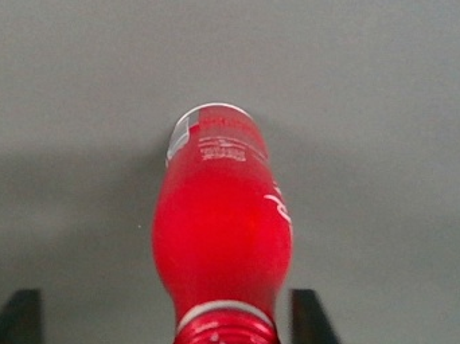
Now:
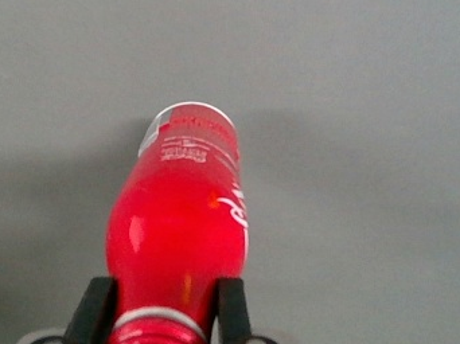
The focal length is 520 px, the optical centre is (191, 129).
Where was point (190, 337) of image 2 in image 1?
moved
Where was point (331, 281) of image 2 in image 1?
[389, 277]
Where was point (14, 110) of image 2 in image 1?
out of view
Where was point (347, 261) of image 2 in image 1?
[410, 251]
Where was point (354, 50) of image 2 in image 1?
out of view
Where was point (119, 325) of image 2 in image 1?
moved
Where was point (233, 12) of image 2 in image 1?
out of view
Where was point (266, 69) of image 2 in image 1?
out of view
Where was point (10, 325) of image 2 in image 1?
out of view
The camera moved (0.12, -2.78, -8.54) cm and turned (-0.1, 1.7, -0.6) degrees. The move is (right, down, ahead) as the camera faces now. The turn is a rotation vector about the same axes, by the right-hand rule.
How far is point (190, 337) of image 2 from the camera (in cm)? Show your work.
Same point in image 1: it moved, so can't triangulate
Estimated depth ≈ 12.0 cm
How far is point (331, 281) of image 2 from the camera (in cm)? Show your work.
Same point in image 1: (389, 277)
Lens distortion: small
With the camera's turn undone = (389, 277) rotated by (0.1, -1.7, 0.6) degrees = (370, 276)
Disparity in x = 370 - 331 = 39 px
Pixels from centre = 370 - 191 = 179 px
Depth = (focal length × move right - pixels from centre × move ahead) / disparity = (520 × 0.12 - 179 × (-8.54)) / 39 = (62.4 - (-1528.66)) / 39 = 1591.06 / 39 = 40.8 cm
